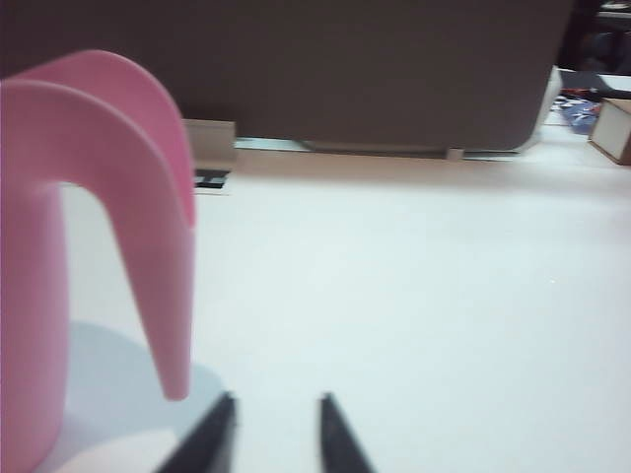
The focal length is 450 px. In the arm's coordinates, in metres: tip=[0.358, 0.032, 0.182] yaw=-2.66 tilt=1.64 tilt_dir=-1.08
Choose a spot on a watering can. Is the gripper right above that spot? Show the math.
Watering can: pixel (159, 246)
Where the gripper would land: below the image
Offset right in the image ≈ -0.057 m
Offset up in the image ≈ 0.089 m
Image right, in the arm's axes = (cos(yaw), sin(yaw)) = (cos(-2.66), sin(-2.66)) = (-0.886, -0.463)
Image up, in the arm's axes = (-sin(yaw), cos(yaw)) = (0.463, -0.886)
Move = offset right × image right + offset up × image up = -0.057 × (-0.886, -0.463) + 0.089 × (0.463, -0.886) = (0.092, -0.052) m
Goal = tip + move = (0.358, 0.032) + (0.092, -0.052) = (0.450, -0.020) m
Length of the move = √(0.092² + (-0.052)²) = 0.106 m
Lined up (within 0.02 m)? 0.106 ≥ 0.02, so no
